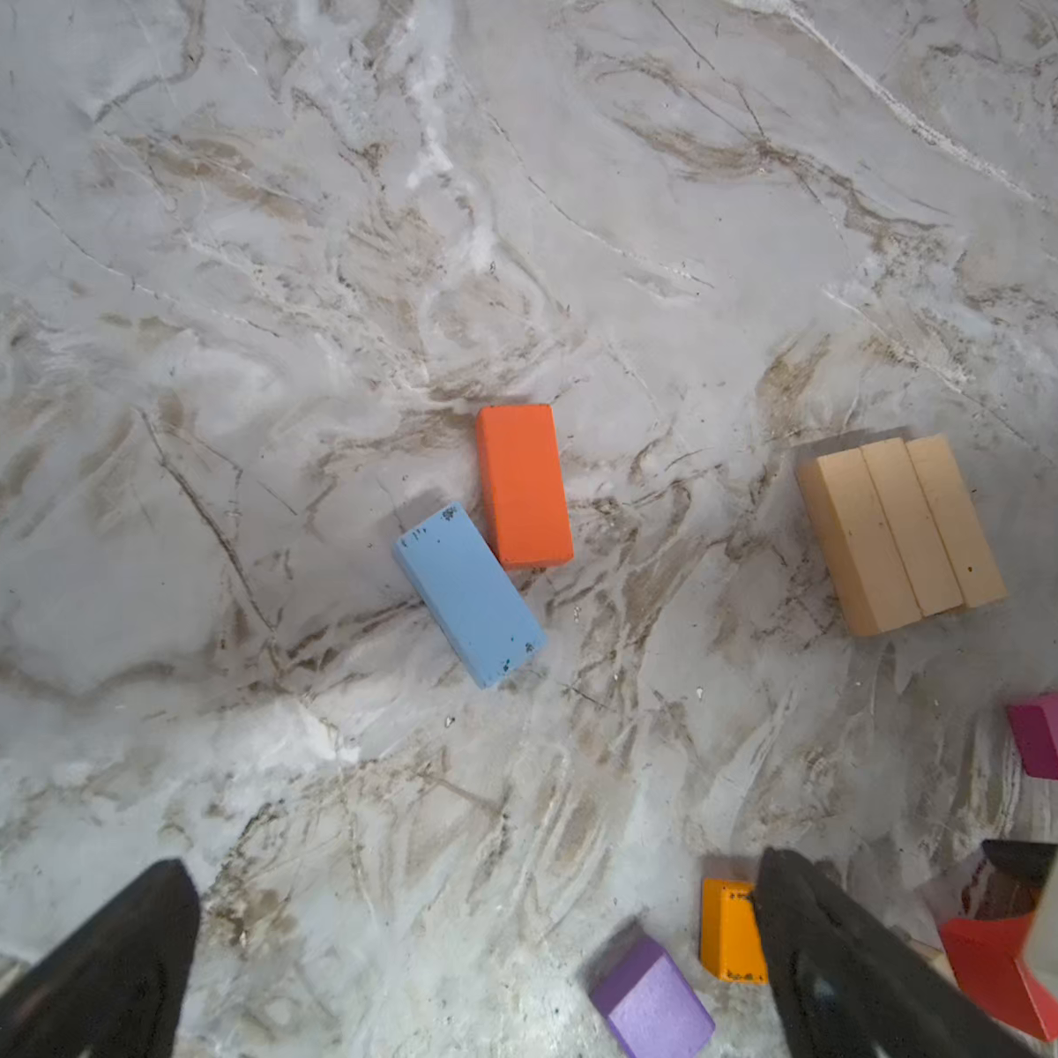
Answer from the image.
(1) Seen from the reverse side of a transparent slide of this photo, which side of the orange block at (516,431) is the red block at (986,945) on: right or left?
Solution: Left.
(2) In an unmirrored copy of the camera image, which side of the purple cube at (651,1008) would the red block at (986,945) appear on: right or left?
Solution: Right.
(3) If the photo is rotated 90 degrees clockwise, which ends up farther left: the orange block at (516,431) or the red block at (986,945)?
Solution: The red block.
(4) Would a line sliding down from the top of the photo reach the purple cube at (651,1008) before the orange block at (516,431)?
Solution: No.
